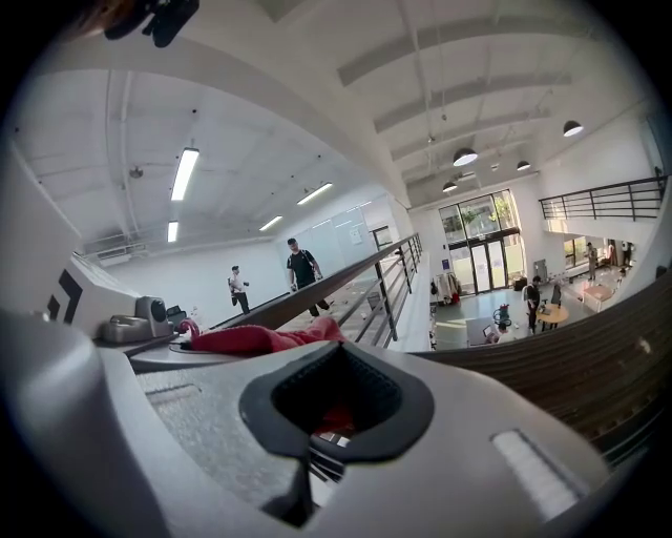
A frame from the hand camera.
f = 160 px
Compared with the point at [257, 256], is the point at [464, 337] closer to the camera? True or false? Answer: true
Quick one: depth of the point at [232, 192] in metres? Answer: I'd say 3.61 metres.
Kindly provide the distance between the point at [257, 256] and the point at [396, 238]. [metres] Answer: Looks like 5.75 metres.
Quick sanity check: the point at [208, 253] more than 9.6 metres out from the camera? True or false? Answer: false
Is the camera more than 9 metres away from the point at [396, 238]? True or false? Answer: false
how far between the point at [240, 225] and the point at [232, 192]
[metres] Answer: Approximately 1.78 metres.
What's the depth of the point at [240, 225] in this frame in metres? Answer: Approximately 5.15 metres.
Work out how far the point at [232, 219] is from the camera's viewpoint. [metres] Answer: Somewhere near 4.92 metres.
